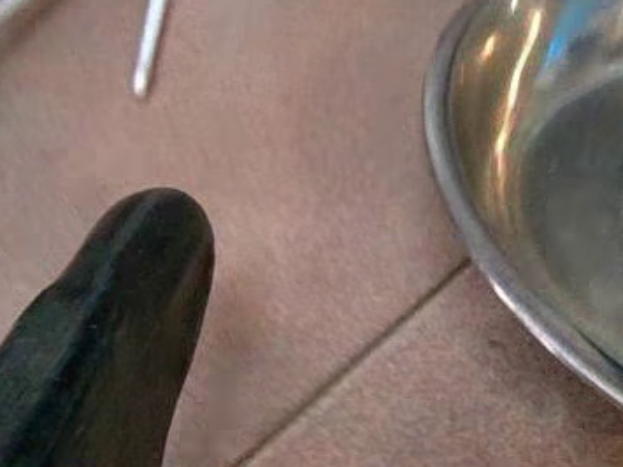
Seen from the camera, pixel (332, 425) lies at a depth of 129mm.
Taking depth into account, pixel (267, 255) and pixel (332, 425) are 43mm apart.
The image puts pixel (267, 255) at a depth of 157mm.
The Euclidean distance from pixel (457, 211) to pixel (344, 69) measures 108mm.
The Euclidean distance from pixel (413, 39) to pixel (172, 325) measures 161mm.
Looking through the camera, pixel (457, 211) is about 113mm away.
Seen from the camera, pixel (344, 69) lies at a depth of 210mm.
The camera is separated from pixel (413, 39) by 222mm.
